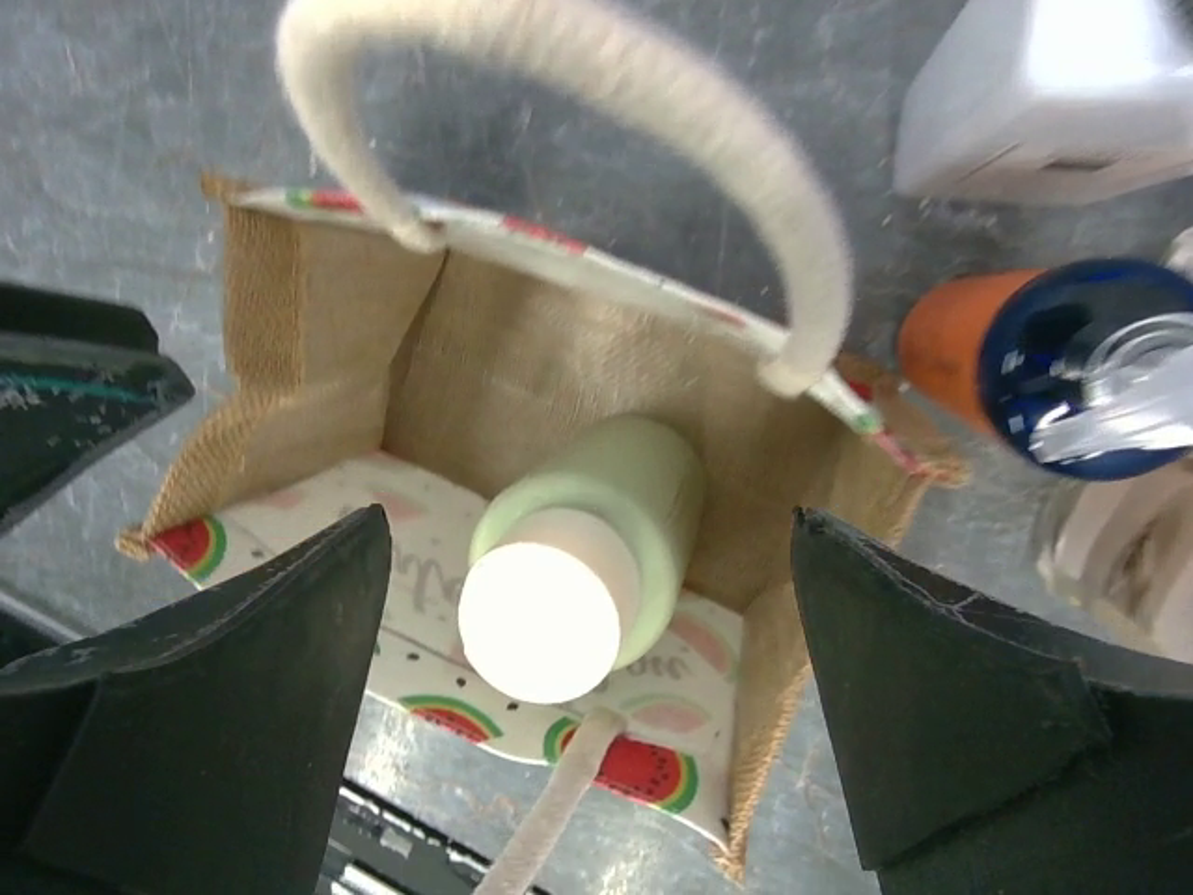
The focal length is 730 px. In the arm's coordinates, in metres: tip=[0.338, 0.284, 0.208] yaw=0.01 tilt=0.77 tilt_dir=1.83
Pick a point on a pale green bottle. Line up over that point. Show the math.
Pale green bottle: at (582, 549)
Where the gripper would land: (686, 427)
Offset right in the picture ≈ -0.012 m
Offset up in the picture ≈ -0.018 m
Picture right, in the arm's axes = (cos(yaw), sin(yaw)) = (cos(0.01), sin(0.01)) = (1.000, 0.010)
Picture up, in the arm's axes = (-sin(yaw), cos(yaw)) = (-0.010, 1.000)
Move = offset right × picture right + offset up × picture up = -0.012 × (1.000, 0.010) + (-0.018) × (-0.010, 1.000) = (-0.012, -0.018) m
Target = tip + move = (0.338, 0.284) + (-0.012, -0.018) = (0.326, 0.266) m
Length of the move = √((-0.012)² + (-0.018)²) = 0.022 m
Lined up before the move (within 0.02 m)? 0.022 ≥ 0.02, so no
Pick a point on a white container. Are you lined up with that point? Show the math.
White container: at (1046, 101)
Where the gripper would land: (686, 427)
Offset right in the picture ≈ 0.090 m
Offset up in the picture ≈ 0.088 m
Picture right, in the arm's axes = (cos(yaw), sin(yaw)) = (cos(0.01), sin(0.01)) = (1.000, 0.010)
Picture up, in the arm's axes = (-sin(yaw), cos(yaw)) = (-0.010, 1.000)
Move = offset right × picture right + offset up × picture up = 0.090 × (1.000, 0.010) + 0.088 × (-0.010, 1.000) = (0.089, 0.089) m
Target = tip + move = (0.338, 0.284) + (0.089, 0.089) = (0.427, 0.373) m
Length of the move = √(0.089² + 0.089²) = 0.126 m
Lined up (within 0.02 m)? 0.126 ≥ 0.02, so no
